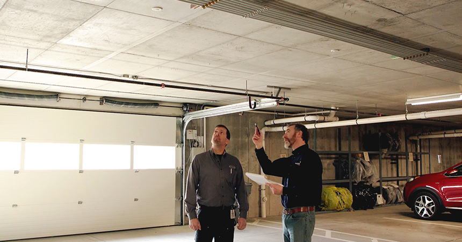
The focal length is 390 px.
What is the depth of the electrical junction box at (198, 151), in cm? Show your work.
Opposite edges: (190, 156), (204, 148)
True size ~ 36.5 cm
Apparent size = sqrt((204 - 190)**2 + (156 - 148)**2) = 16 px
Distance from the camera = focal length * true size / apparent size = 390 * 36.5 / 16 = 889.7 cm
